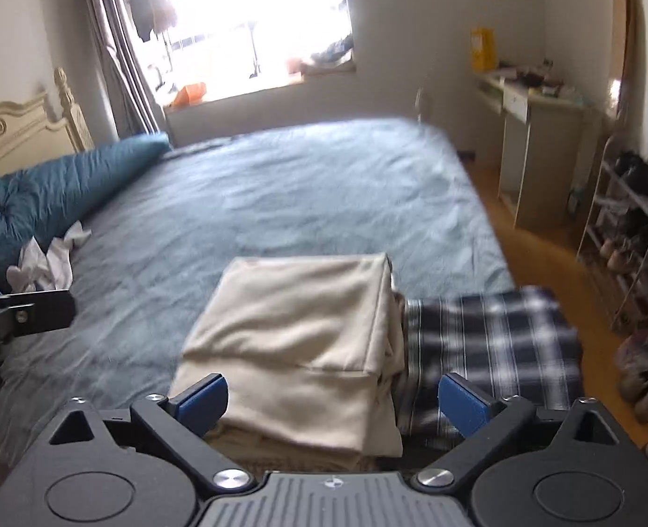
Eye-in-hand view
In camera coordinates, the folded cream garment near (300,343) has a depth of 0.39 metres.
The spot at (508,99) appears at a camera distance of 1.38 metres.
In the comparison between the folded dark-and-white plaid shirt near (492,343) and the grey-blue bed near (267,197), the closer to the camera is the folded dark-and-white plaid shirt.
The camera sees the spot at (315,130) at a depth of 1.53 metres.
